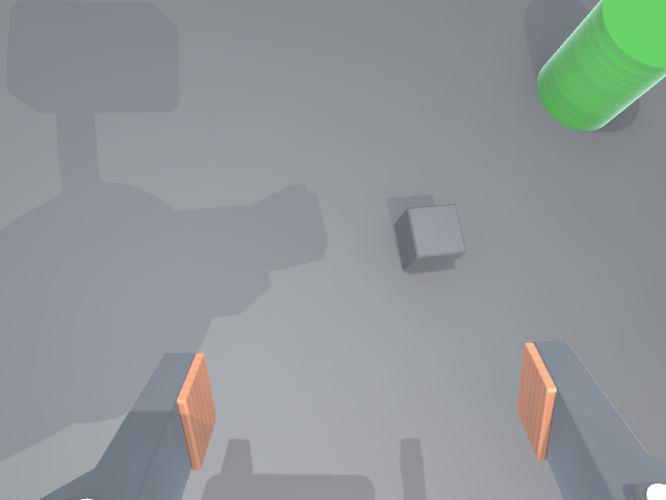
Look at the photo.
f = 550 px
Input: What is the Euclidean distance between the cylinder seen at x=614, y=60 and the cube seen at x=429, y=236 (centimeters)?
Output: approximately 13.8 centimeters
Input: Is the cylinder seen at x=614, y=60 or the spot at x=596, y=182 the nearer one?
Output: the cylinder seen at x=614, y=60
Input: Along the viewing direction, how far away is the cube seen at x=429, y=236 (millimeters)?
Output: approximately 279 millimeters
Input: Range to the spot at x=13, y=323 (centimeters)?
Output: approximately 26.2 centimeters
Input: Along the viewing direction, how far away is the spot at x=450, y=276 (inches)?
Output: approximately 12.0 inches
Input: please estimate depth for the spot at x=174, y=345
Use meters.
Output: approximately 0.271 meters
